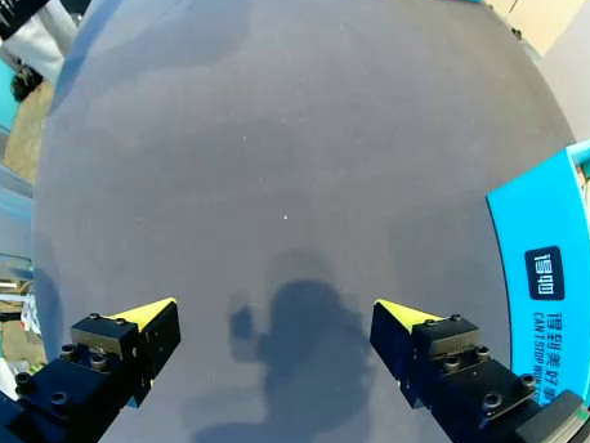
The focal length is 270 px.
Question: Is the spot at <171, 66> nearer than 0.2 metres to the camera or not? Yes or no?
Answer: No.

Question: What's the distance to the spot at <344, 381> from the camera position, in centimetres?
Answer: Approximately 24.2 centimetres.

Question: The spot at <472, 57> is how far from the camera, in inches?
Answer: Approximately 12.4 inches.

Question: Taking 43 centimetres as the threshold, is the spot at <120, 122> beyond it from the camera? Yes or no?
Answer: No.

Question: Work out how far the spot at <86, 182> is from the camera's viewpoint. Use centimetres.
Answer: Approximately 28.8 centimetres.

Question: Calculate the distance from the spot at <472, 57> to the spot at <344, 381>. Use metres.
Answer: Approximately 0.500 metres.

